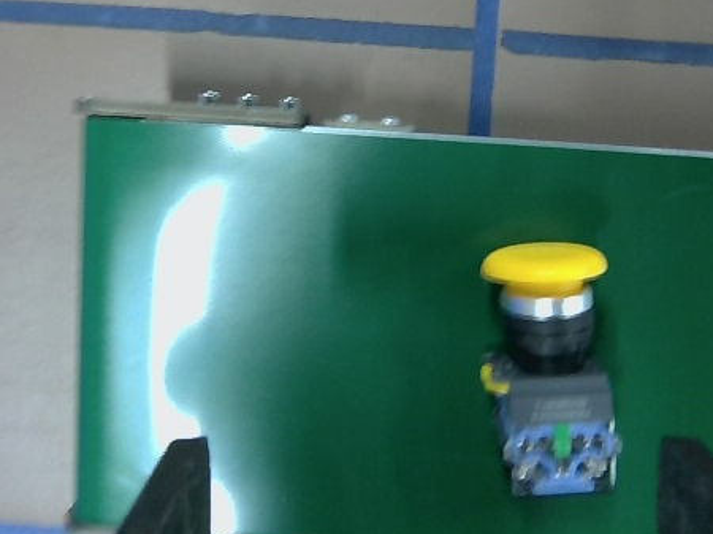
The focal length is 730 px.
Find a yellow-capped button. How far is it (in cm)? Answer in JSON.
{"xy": [544, 268], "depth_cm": 25.1}
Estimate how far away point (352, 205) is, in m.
0.259
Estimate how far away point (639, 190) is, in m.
0.258
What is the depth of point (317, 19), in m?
0.322
